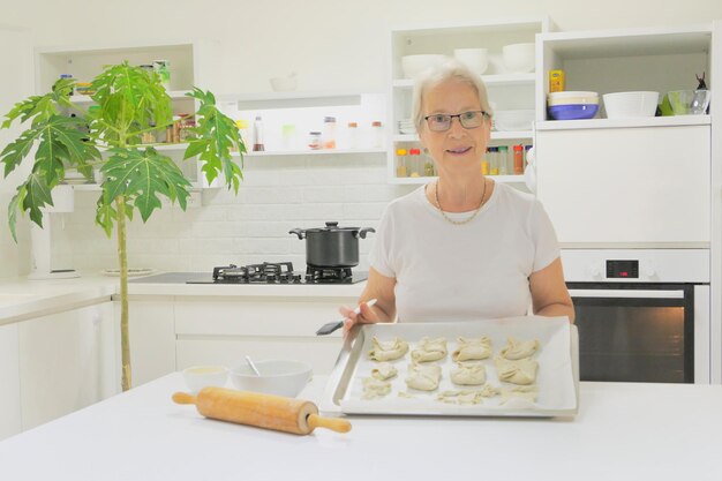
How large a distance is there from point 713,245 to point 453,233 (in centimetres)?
177

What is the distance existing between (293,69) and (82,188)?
1.29 m

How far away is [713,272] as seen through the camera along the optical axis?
3.59 metres

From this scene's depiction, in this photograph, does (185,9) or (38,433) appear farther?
(185,9)

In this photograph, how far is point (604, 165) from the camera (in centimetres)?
368

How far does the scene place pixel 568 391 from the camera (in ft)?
5.44

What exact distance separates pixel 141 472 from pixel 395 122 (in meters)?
3.00

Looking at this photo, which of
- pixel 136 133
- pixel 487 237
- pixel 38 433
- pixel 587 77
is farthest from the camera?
pixel 587 77

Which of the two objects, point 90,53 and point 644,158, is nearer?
point 644,158

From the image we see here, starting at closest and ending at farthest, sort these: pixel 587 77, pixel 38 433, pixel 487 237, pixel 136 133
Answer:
pixel 38 433 → pixel 487 237 → pixel 136 133 → pixel 587 77

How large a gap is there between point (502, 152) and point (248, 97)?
4.31ft

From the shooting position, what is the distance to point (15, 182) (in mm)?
4727

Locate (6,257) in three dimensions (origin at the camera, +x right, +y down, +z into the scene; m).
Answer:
(-1.92, 0.09, 4.70)

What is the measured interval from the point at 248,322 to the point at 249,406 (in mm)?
2407

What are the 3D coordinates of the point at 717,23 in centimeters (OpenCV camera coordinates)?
(147, -89, 357)

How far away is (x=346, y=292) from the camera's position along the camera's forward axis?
388 centimetres

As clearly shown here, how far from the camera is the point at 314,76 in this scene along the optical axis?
4617 millimetres

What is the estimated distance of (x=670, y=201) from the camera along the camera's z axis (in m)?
3.62

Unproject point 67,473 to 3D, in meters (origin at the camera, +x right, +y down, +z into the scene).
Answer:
(-0.48, 0.38, 1.41)

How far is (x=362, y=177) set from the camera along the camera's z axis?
4582 mm

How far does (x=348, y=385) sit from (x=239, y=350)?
2.30 m

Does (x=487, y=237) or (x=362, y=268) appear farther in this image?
(x=362, y=268)

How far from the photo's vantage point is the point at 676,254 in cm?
362
